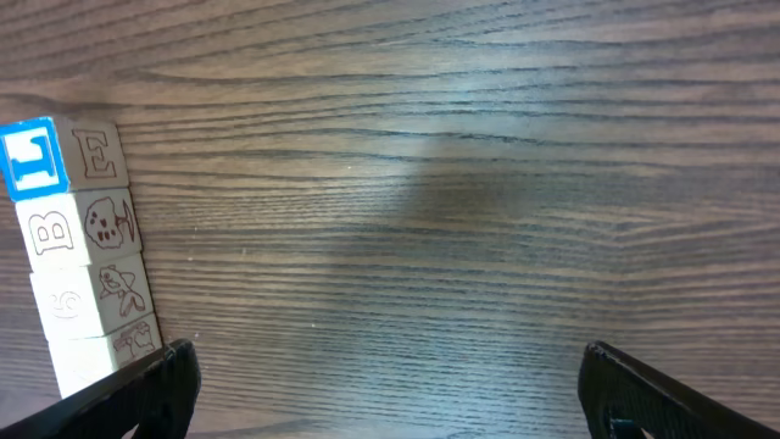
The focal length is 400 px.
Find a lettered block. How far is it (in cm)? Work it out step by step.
Pixel: (63, 157)
Edge pixels: (57, 117), (66, 191)
Apparent size = sqrt((66 - 57)^2 + (191 - 117)^2) = 75 px
Physical size: about 2.9 cm
Depth = focal length * physical size / apparent size = 400 * 2.9 / 75 = 15.5 cm
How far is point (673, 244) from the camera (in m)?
0.146
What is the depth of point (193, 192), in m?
0.178
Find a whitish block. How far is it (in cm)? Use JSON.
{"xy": [88, 359], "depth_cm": 16.4}
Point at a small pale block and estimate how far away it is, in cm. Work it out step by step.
Pixel: (93, 298)
Edge pixels: (86, 266), (100, 336)
Apparent size = sqrt((100 - 86)^2 + (336 - 266)^2) = 71 px
Physical size: about 3.0 cm
Depth = focal length * physical size / apparent size = 400 * 3.0 / 71 = 16.9 cm
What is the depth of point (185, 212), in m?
0.180
